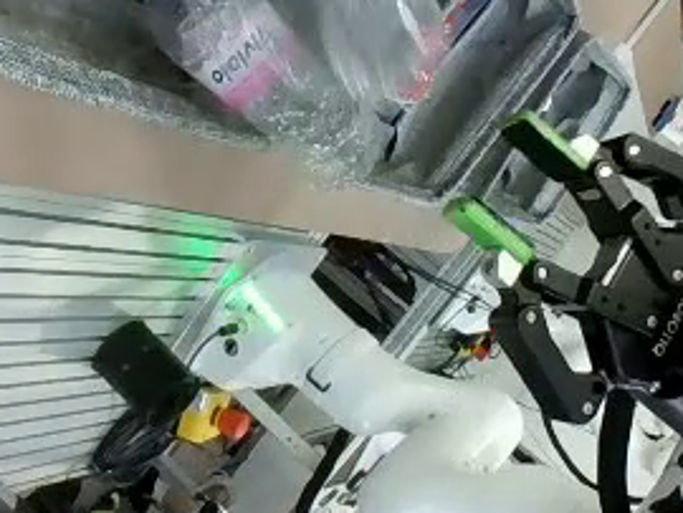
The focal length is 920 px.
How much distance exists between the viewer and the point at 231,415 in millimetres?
1233

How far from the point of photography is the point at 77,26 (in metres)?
0.42

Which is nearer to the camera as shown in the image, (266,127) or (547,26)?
(266,127)

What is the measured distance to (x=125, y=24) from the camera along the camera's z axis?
1.473 feet

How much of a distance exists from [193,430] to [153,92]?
0.88 metres

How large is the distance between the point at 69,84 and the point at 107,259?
575 mm

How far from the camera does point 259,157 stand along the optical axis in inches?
26.94

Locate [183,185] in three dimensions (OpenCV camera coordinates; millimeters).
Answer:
(-110, -50, 632)

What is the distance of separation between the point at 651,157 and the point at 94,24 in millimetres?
271

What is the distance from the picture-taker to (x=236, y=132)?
46.0 centimetres

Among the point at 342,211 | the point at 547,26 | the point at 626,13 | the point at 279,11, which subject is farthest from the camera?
the point at 626,13

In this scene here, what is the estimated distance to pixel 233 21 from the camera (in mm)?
424

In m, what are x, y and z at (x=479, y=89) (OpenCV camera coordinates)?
(0.125, -0.152, 0.821)

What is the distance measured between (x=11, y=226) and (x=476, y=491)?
587 millimetres

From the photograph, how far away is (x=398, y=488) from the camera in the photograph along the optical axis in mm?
1039

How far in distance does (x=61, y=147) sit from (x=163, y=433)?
79.0 centimetres

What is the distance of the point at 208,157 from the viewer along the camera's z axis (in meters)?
0.63

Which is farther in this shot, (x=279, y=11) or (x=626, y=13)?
(x=626, y=13)

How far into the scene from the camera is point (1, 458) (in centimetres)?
99.1

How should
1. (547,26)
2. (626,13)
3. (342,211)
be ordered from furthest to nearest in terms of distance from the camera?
1. (626,13)
2. (342,211)
3. (547,26)

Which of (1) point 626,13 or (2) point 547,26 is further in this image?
(1) point 626,13

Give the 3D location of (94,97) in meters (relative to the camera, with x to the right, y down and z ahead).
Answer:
(-0.101, -0.066, 0.363)

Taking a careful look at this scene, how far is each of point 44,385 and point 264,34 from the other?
65.5 cm
